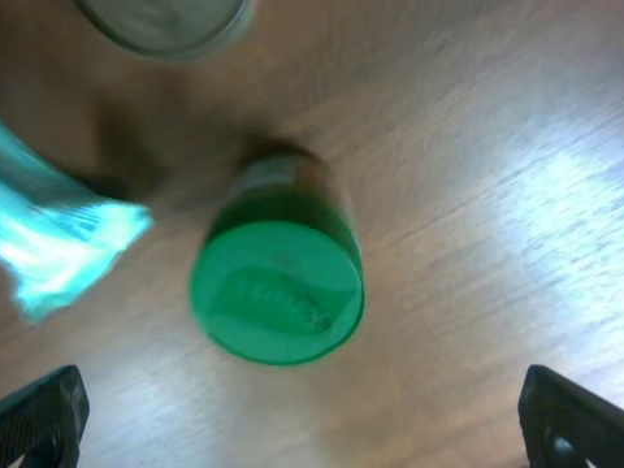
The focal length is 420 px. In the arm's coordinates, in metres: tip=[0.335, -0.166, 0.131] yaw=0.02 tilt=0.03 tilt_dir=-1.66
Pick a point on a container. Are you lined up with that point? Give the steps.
Container: at (278, 277)
Where the gripper would land: (306, 261)
Error right in the picture ≈ -0.010 m
Error up in the picture ≈ -0.007 m
Picture right, in the arm's axes = (cos(yaw), sin(yaw)) = (cos(0.02), sin(0.02)) = (1.000, 0.020)
Picture up, in the arm's axes = (-sin(yaw), cos(yaw)) = (-0.020, 1.000)
Move = error right · picture right + error up · picture up = -0.010 · (1.000, 0.020) + (-0.007) · (-0.020, 1.000) = (-0.010, -0.007) m
Target = tip + move = (0.335, -0.166) + (-0.010, -0.007) = (0.325, -0.173) m
Distance to move = √((-0.010)² + (-0.007)²) = 0.012 m
Lined up (within 0.02 m)? 0.012 < 0.02, so yes
